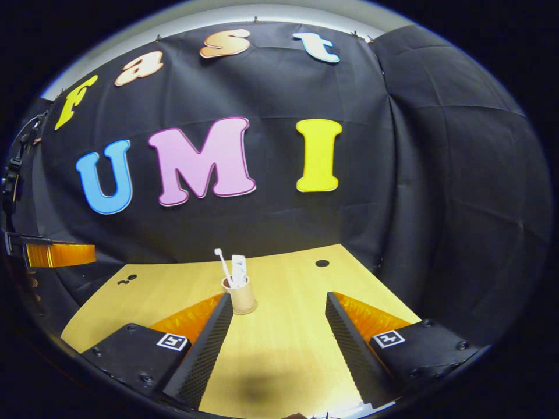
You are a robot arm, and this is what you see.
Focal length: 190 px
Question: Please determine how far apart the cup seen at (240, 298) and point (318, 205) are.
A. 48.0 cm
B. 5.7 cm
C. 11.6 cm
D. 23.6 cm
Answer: A. 48.0 cm

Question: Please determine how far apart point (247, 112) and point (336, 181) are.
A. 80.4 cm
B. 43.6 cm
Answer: B. 43.6 cm

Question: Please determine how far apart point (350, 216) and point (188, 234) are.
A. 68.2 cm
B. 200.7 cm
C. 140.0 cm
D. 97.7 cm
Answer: A. 68.2 cm

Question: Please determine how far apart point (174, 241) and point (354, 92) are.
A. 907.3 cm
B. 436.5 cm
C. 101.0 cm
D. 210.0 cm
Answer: C. 101.0 cm

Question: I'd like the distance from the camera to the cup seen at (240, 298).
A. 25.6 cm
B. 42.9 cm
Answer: B. 42.9 cm

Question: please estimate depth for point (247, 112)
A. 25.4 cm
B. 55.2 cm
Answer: B. 55.2 cm

